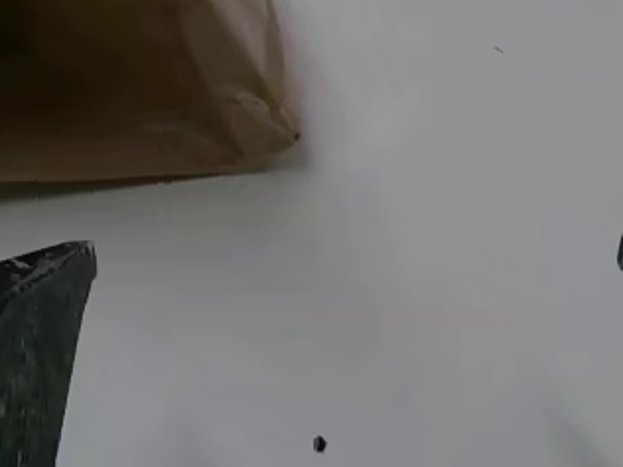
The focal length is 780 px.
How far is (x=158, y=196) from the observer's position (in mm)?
191

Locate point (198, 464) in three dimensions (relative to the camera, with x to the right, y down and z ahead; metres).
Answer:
(-0.021, 0.043, 0.148)

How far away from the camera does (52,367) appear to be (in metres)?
0.087

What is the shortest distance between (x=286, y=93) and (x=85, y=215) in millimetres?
65

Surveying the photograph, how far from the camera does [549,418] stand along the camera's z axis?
0.150 metres

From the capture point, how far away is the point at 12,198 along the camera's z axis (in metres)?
0.187

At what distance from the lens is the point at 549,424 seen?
0.490 ft

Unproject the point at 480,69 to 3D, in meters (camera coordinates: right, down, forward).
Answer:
(0.050, -0.049, 0.232)

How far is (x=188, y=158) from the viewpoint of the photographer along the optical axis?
0.199m

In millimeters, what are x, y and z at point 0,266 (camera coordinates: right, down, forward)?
(-35, 4, 85)

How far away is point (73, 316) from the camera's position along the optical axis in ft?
0.316

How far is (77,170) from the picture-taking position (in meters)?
0.192

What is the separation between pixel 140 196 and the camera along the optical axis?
0.191m
